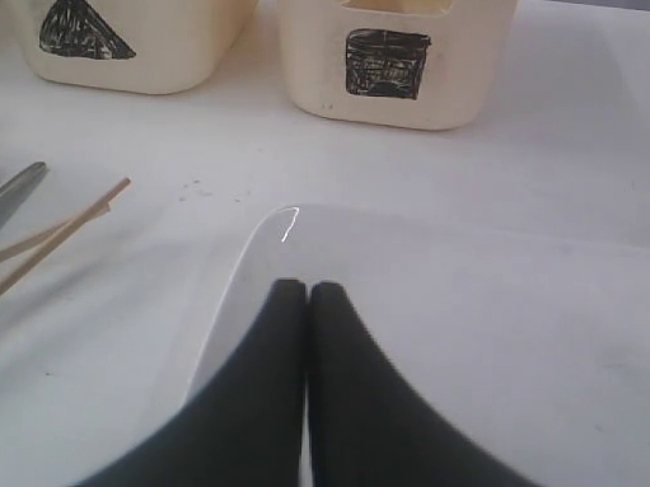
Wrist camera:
> How far am I from the white plate @ (475, 322), measured at the fingertips? Answer in a sentence.
From the fingertips, the distance to the white plate @ (475, 322) comes to 9 in.
